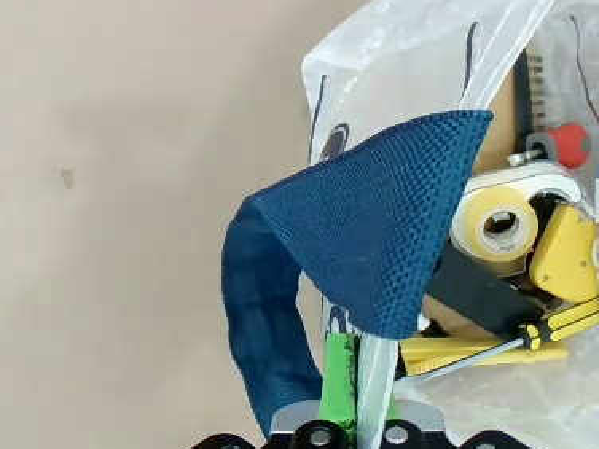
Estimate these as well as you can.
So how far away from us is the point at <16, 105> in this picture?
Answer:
35.7 centimeters.
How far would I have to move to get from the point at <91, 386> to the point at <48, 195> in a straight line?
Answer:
Approximately 13.2 centimeters.
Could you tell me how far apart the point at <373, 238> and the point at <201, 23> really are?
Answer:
approx 30.3 centimeters
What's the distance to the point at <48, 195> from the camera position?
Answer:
36.3 centimeters from the camera.
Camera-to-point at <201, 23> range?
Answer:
The camera is 36.5 centimeters from the point at <201, 23>.
